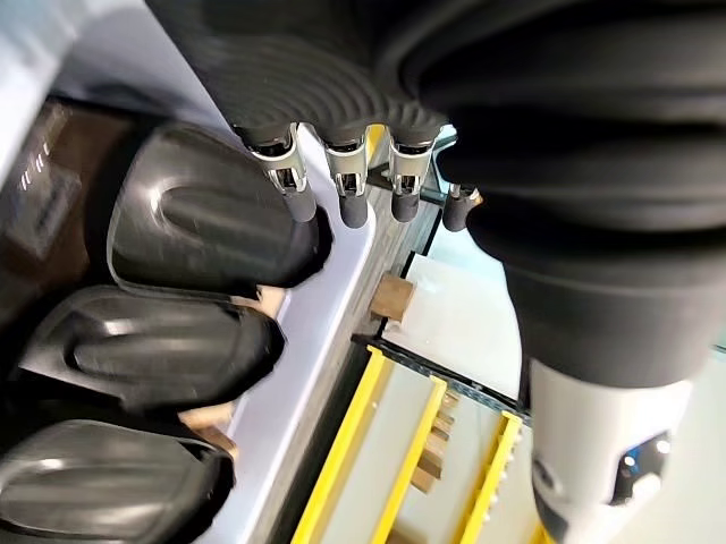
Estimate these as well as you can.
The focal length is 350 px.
closest to cam between pixel x=186, y=52 and pixel x=64, y=348?
pixel x=186, y=52
Does pixel x=18, y=492 lie beyond 50 cm of the camera?
no
Find the real distance, not the image one, between pixel x=64, y=348 and pixel x=607, y=400.
roughly 32.7 cm
Say which is nearer to the lens: pixel x=404, y=358 or pixel x=75, y=220.
pixel x=75, y=220
Guess how far pixel x=155, y=283 is from the lens.
roughly 29.9 cm
